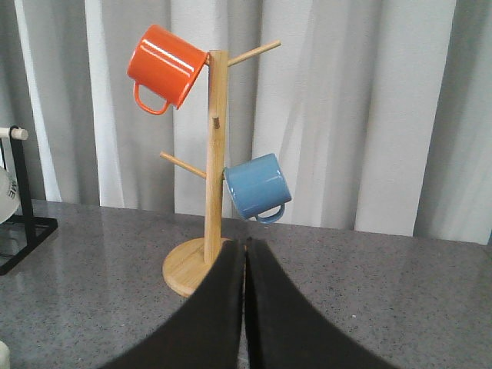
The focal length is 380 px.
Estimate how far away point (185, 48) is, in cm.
42.2
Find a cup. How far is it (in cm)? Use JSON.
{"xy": [166, 64], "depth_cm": 41.3}
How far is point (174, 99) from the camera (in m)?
0.429
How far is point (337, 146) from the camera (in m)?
0.611
